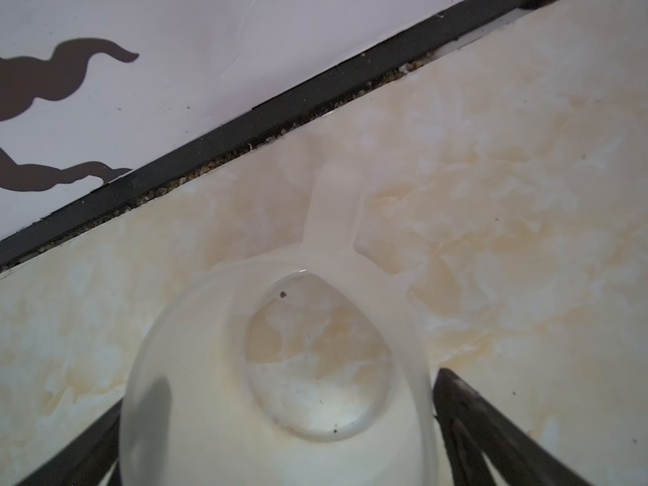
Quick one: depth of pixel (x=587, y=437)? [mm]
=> 130 millimetres
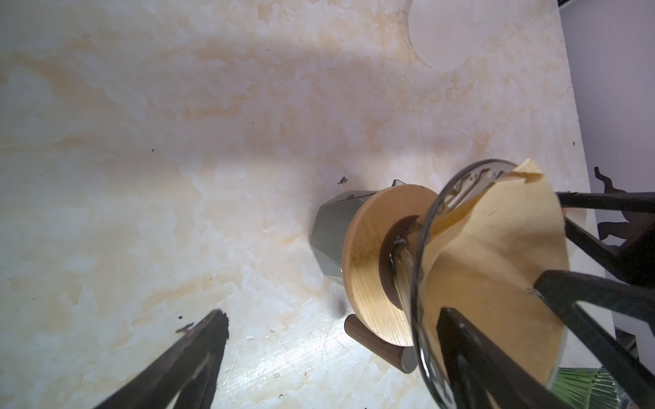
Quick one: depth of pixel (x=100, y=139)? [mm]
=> 178 millimetres
